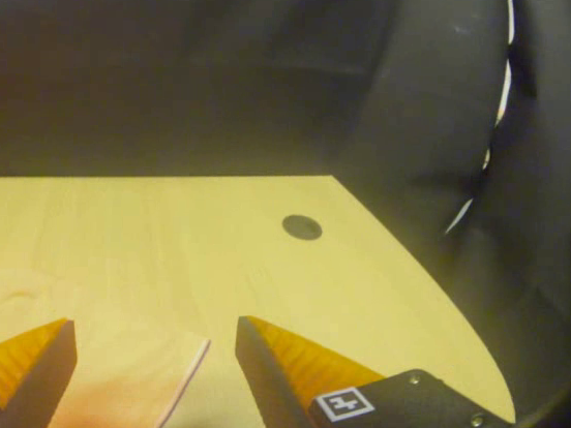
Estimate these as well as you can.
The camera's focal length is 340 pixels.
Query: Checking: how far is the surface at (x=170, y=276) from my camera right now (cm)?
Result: About 30.6 cm.
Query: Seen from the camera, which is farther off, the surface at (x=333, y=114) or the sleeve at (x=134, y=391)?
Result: I'd go with the surface at (x=333, y=114).
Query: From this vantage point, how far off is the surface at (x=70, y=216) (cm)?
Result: Close to 32.8 cm.
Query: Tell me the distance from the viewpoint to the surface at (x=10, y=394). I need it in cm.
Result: It's 6.0 cm away.
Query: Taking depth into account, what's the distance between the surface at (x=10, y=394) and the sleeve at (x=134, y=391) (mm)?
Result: About 164 mm, straight-line.
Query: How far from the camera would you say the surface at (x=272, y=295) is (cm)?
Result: Approximately 32.5 cm.
